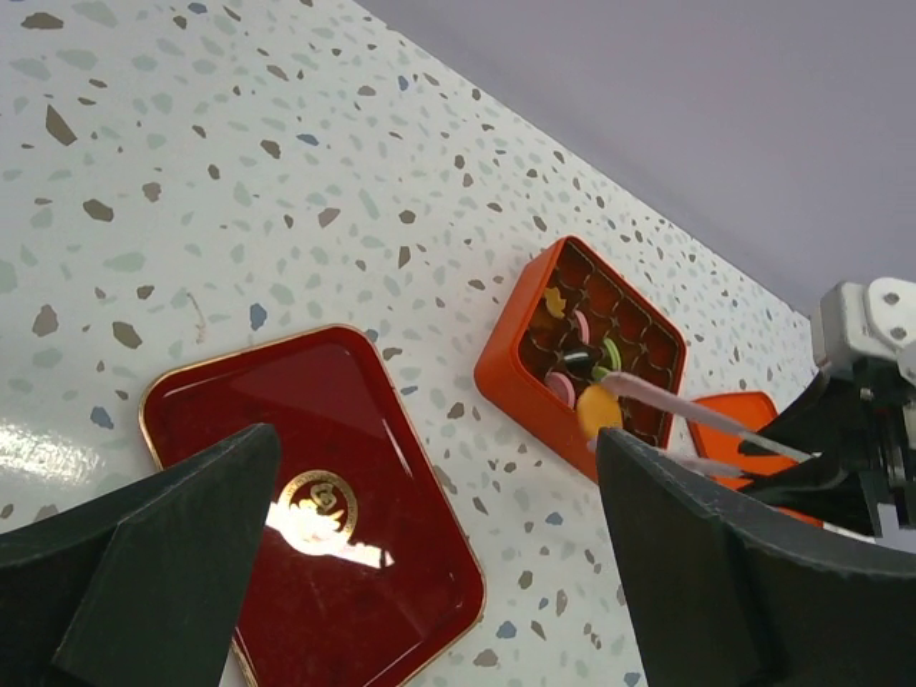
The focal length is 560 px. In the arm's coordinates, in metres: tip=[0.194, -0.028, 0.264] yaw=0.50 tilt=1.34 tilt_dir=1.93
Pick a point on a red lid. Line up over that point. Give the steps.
Red lid: pixel (331, 431)
Spot straight below the gripper: (237, 544)
Gap right in the picture ≈ 0.052 m
Gap up in the picture ≈ 0.081 m
Picture right, in the arm's axes = (cos(yaw), sin(yaw)) = (cos(0.50), sin(0.50)) = (0.878, 0.479)
Picture up, in the arm's axes = (-sin(yaw), cos(yaw)) = (-0.479, 0.878)
Move = gap right × picture right + gap up × picture up = 0.052 × (0.878, 0.479) + 0.081 × (-0.479, 0.878) = (0.007, 0.096) m
New position = tip + move = (0.194, -0.028) + (0.007, 0.096) = (0.201, 0.068) m
Length of the move = √(0.007² + 0.096²) = 0.096 m
Lined up before the move (within 0.02 m)? 0.096 ≥ 0.02, so no
